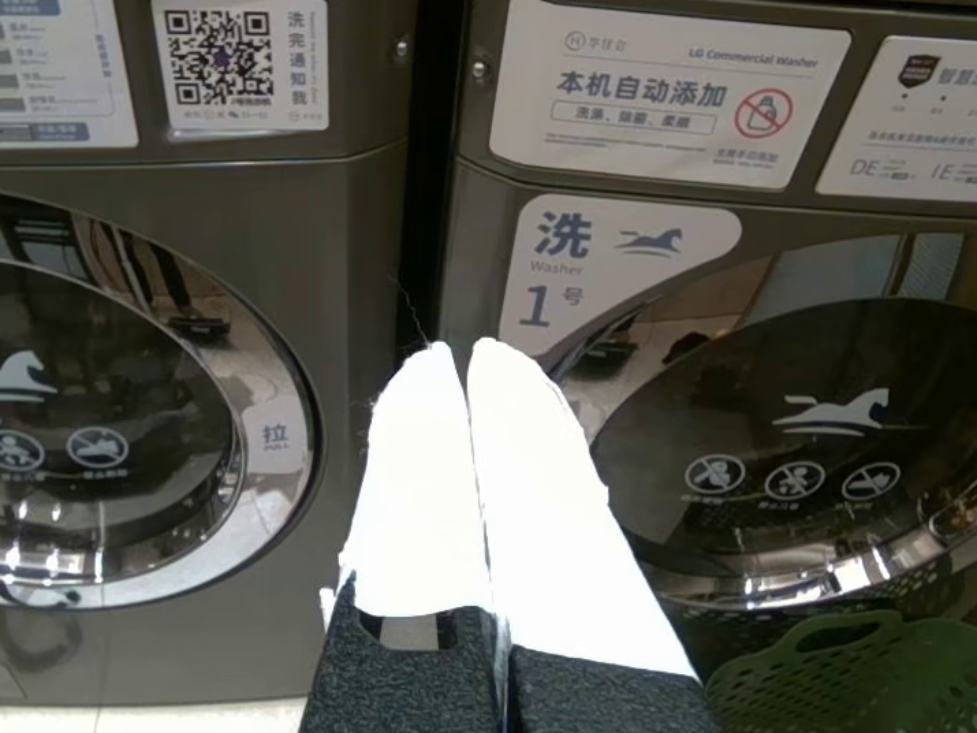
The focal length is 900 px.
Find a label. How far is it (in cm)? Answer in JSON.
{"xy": [675, 99], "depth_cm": 52.8}
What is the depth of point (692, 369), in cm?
70.8
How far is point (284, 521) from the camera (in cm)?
89.6
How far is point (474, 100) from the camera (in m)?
0.56
